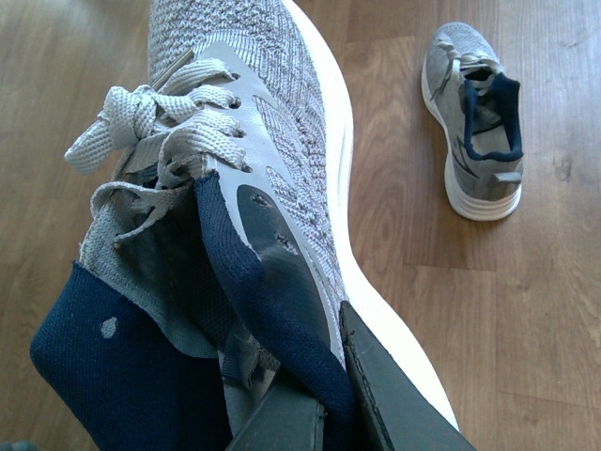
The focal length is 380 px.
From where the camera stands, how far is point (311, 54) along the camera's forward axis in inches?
6.19

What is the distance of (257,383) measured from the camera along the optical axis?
0.09 metres

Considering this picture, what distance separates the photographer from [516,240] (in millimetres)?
452

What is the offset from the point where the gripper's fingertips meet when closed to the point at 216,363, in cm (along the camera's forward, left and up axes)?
(0.5, 3.2, -1.5)

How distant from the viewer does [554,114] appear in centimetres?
48.6

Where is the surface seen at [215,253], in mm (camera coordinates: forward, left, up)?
(71, 16, -4)

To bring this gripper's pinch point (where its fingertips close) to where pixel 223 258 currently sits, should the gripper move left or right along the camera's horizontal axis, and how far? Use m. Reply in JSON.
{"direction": "left", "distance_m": 0.022}

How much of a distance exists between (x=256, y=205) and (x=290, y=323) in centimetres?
2.8

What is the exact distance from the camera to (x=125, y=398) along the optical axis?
94 mm

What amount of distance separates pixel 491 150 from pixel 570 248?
0.16 meters

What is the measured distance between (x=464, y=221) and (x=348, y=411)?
1.505 ft

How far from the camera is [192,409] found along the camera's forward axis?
0.331ft

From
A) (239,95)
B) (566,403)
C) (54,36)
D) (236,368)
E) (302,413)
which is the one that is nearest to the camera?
(302,413)

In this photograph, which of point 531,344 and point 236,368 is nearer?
point 236,368

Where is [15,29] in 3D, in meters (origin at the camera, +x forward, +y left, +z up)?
(0.930, 0.713, 0.501)

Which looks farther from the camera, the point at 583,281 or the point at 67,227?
the point at 67,227

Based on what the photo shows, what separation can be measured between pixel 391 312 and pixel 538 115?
480 millimetres

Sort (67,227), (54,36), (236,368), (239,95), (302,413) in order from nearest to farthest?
(302,413) → (236,368) → (239,95) → (67,227) → (54,36)

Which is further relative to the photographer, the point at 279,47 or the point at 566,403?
the point at 566,403

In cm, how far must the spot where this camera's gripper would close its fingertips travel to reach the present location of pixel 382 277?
39.8

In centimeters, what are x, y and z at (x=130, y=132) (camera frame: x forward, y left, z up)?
(10.7, 4.9, 2.8)

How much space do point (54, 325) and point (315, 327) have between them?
6.6cm

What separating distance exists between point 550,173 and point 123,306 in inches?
20.61

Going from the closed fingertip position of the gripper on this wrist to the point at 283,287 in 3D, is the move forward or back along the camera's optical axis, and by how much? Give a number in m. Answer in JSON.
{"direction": "back", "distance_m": 0.029}

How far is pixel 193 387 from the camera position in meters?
0.10

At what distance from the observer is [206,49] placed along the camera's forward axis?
151 millimetres

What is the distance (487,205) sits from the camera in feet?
1.44
